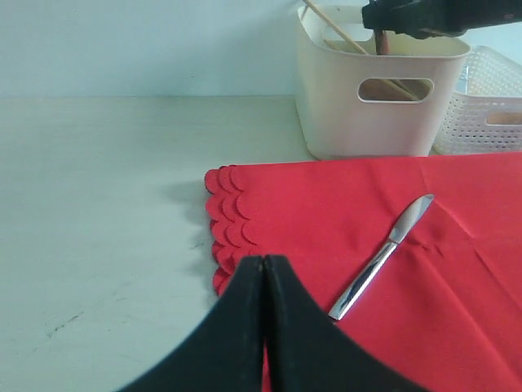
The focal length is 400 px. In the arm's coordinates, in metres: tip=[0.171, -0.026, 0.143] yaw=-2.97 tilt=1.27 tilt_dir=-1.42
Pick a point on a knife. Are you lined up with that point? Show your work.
Knife: pixel (382, 260)
Where the gripper would land if lowered vertically: below the image
Error right in the image ≈ 0.115 m
Error up in the image ≈ 0.159 m
Image right, in the arm's axes = (cos(yaw), sin(yaw)) = (cos(-2.97), sin(-2.97)) = (-0.985, -0.171)
Image up, in the arm's axes = (-sin(yaw), cos(yaw)) = (0.171, -0.985)
Move = error right · image right + error up · image up = 0.115 · (-0.985, -0.171) + 0.159 · (0.171, -0.985) = (-0.086, -0.176) m
New position = tip + move = (0.171, -0.026) + (-0.086, -0.176) = (0.085, -0.202) m
Length of the move = √((-0.086)² + (-0.176)²) = 0.196 m
Lined up (within 0.02 m)? 0.196 ≥ 0.02, so no
